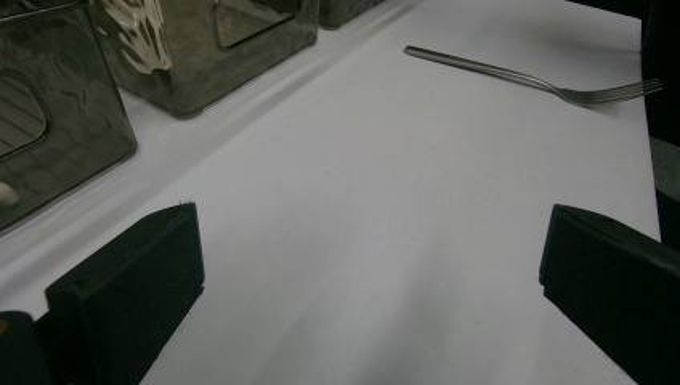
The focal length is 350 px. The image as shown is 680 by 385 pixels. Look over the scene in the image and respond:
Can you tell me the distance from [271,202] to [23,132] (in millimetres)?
105

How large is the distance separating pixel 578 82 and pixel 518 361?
0.268 m

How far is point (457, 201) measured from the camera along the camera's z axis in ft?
0.624

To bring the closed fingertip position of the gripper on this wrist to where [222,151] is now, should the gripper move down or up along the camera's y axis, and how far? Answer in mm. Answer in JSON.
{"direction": "up", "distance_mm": 31}

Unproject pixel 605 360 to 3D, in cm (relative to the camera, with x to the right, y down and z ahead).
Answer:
(10.6, 6.7, 13.8)

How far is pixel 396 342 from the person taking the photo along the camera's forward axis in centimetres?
13.5

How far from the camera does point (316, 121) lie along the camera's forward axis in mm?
226

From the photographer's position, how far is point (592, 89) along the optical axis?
295 mm

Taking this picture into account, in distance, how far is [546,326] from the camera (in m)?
0.146

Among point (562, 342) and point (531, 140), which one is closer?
point (562, 342)

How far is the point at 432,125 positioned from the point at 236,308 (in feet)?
0.554

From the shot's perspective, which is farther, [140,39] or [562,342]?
[140,39]

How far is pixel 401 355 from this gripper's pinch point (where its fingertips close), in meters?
0.059

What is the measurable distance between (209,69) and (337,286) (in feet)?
0.494

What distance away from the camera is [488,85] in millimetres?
280

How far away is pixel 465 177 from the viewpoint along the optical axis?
0.203 metres

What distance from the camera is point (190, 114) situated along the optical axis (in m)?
0.213

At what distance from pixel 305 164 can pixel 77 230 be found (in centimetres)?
11.2

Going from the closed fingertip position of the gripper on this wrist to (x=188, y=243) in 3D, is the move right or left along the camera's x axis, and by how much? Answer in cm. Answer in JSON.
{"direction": "left", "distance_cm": 4.2}

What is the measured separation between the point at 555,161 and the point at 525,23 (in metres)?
0.240

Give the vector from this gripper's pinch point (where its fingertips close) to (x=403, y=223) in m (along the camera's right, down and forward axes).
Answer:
(0.022, 0.008, 0.062)

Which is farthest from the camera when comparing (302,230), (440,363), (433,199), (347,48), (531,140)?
(347,48)

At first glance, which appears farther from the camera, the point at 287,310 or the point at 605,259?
the point at 287,310

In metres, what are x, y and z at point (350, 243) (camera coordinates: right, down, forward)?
(0.005, 0.024, 0.165)

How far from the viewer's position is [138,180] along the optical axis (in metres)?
0.178

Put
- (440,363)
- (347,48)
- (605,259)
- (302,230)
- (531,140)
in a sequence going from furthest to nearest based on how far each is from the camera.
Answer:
(347,48) → (531,140) → (302,230) → (440,363) → (605,259)

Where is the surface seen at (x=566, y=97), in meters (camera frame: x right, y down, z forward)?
(0.181, -0.077, 0.276)
